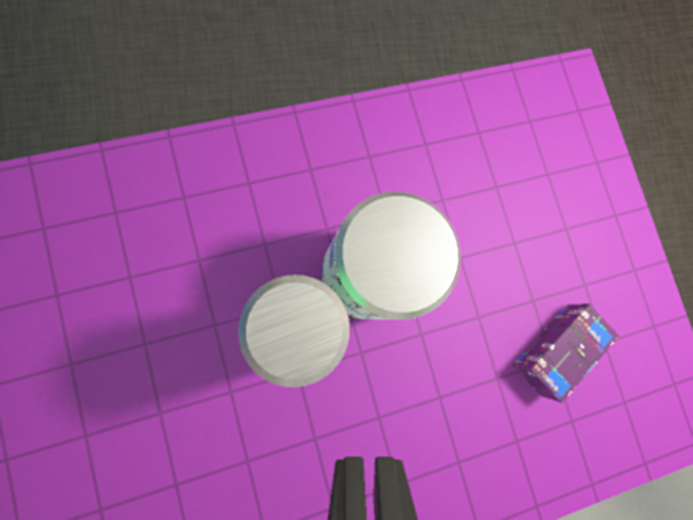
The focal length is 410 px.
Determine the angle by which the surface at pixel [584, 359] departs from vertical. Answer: 90°
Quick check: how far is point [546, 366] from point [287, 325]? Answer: 23 cm
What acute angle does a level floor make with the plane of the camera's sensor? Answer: 11°
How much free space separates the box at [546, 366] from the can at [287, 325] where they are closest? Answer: 16 cm
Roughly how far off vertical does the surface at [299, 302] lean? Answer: 90°
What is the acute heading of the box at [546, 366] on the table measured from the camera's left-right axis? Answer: 43°
